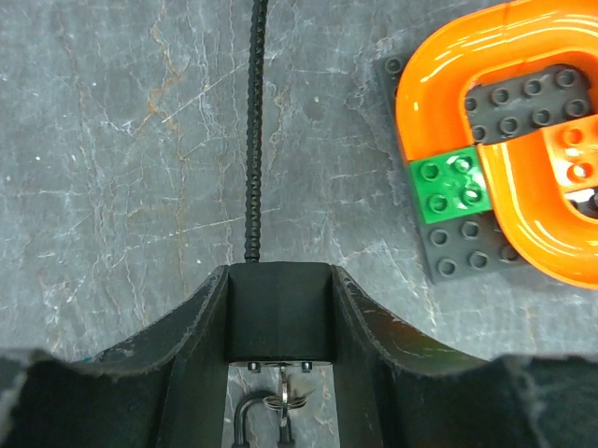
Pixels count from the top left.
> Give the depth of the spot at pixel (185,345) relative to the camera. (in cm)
7.9 cm.
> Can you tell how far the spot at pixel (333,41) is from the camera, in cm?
23.8 cm.
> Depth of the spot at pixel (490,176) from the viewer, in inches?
7.5 in.
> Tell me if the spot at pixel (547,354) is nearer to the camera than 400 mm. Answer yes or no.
Yes.
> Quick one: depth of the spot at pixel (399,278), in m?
0.224 m.
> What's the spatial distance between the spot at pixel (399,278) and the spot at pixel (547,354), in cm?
8.3 cm.
